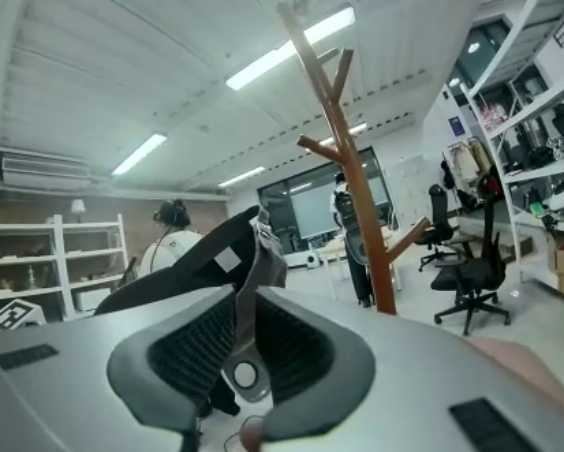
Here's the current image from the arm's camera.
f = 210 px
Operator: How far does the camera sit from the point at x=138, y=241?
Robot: Maybe 356.6 centimeters.
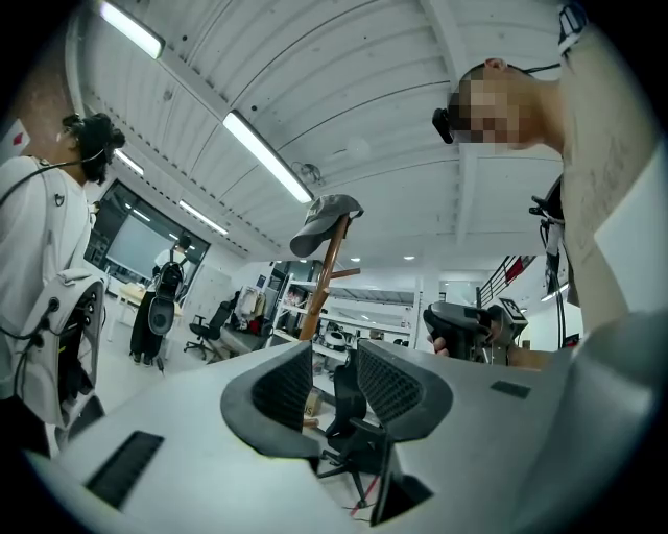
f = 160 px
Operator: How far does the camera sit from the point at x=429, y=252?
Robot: Maybe 211.5 centimeters.
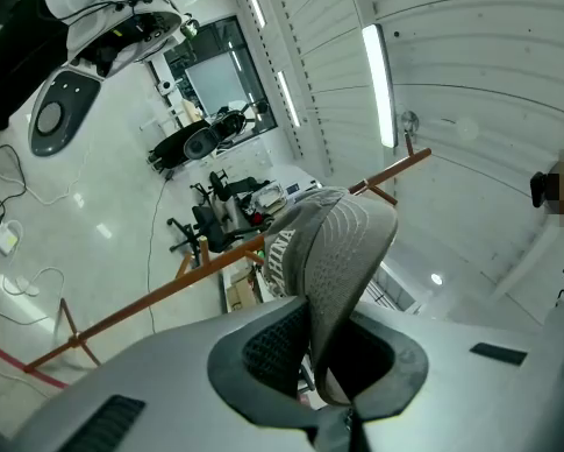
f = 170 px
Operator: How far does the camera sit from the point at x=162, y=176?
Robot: Maybe 229.5 centimeters.
